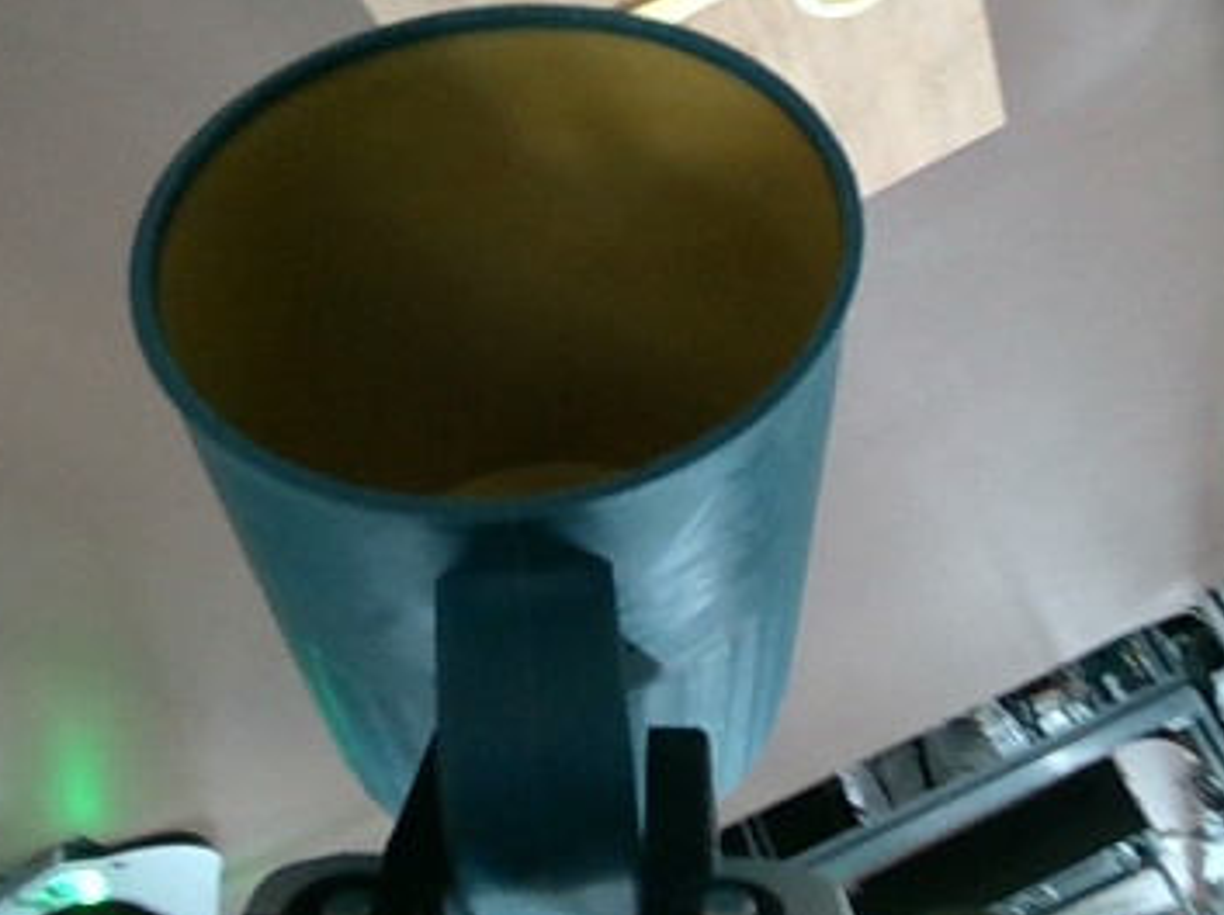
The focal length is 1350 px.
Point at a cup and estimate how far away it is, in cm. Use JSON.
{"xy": [521, 434], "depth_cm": 23.4}
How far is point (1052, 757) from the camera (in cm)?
209.6
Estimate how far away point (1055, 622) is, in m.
1.478
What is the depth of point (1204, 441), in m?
1.213
